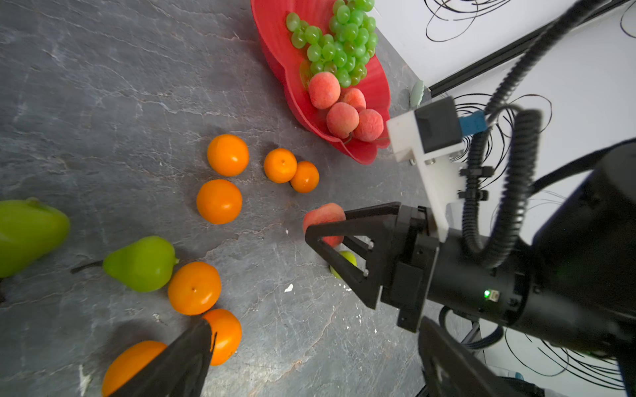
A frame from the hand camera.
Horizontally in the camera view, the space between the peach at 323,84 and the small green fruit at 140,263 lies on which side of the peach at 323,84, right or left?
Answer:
Left.
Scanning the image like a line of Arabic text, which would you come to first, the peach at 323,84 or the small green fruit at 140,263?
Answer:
The peach.
